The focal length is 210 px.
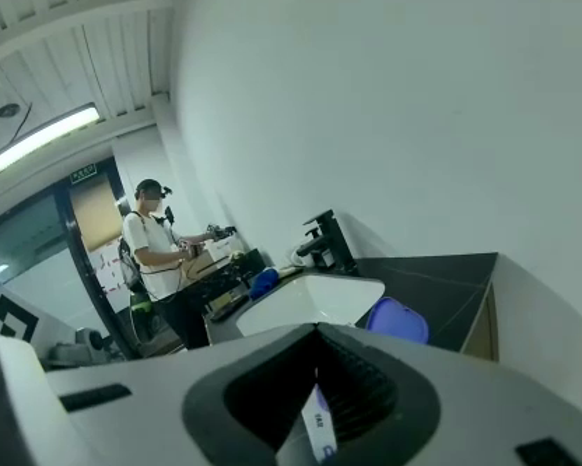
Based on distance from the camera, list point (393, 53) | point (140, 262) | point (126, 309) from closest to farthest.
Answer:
point (393, 53) < point (140, 262) < point (126, 309)

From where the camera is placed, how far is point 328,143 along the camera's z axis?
52.3cm

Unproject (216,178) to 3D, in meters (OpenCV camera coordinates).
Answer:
(-0.557, -0.397, 1.511)

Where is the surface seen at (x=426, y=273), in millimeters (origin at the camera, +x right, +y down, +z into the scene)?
(270, 85, 373)

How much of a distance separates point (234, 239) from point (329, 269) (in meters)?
1.123

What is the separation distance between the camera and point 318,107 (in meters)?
0.492

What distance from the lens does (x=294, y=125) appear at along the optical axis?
1.966 ft

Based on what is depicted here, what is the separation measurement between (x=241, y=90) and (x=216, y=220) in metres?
1.475

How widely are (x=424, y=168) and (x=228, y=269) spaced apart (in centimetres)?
114.5

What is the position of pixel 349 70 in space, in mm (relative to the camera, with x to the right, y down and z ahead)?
(117, -349, 371)

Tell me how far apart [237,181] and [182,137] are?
1.428m

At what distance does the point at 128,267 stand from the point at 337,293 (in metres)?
1.512

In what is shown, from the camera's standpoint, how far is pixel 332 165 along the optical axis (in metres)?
0.550

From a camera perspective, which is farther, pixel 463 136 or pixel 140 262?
pixel 140 262

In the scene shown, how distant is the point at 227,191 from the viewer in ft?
4.619

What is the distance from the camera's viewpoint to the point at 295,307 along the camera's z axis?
713mm

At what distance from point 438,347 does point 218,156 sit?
1398 mm

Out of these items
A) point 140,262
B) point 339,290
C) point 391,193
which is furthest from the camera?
point 140,262

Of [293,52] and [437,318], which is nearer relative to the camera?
[437,318]

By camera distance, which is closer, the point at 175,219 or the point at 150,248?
the point at 150,248

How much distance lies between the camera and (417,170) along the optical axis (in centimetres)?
35.9

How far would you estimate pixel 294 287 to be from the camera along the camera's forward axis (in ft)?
2.476

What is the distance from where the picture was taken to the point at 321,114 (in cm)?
49.5
